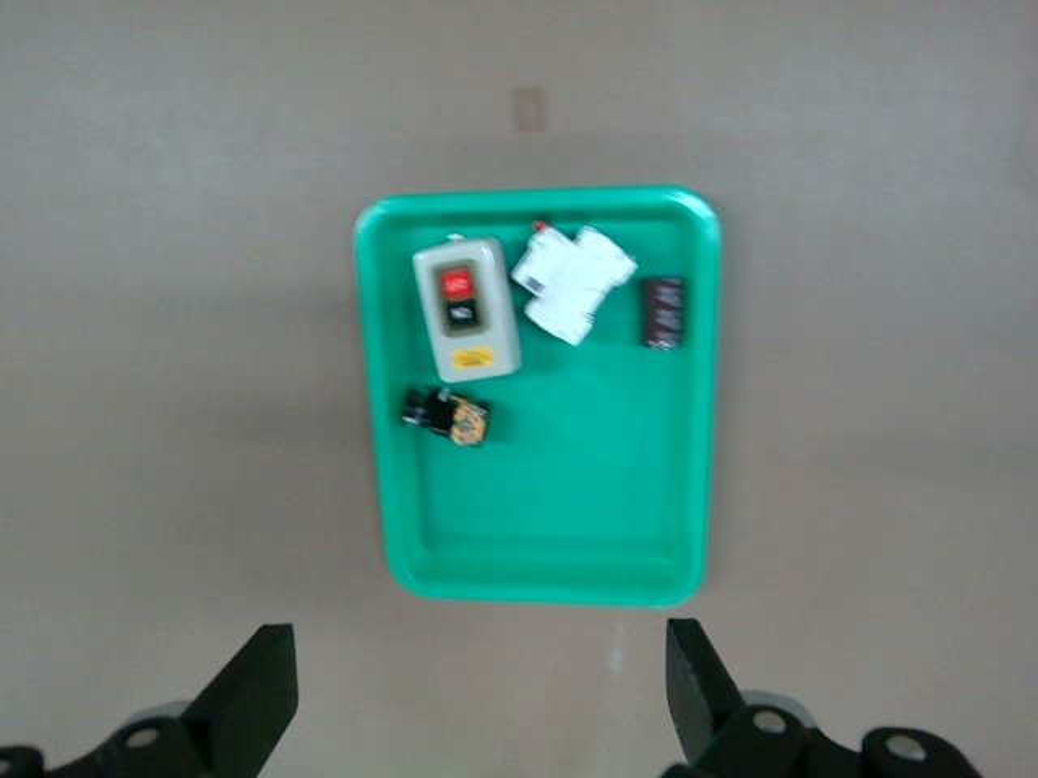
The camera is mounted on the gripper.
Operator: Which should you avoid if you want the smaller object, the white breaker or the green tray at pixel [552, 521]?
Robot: the green tray
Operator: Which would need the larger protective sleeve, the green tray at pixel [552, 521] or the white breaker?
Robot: the green tray
